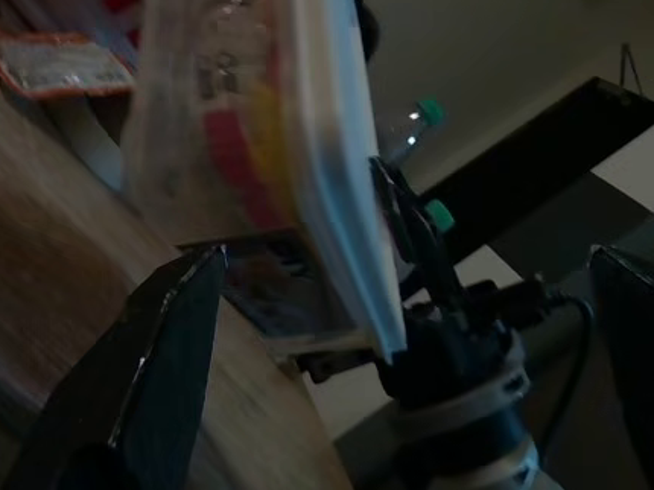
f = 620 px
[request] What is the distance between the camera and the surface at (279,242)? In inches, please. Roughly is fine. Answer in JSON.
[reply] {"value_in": 6}
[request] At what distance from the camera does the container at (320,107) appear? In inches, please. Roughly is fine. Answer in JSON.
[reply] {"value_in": 5}
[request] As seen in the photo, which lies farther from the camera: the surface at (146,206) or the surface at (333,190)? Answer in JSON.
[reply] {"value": "surface at (146,206)"}
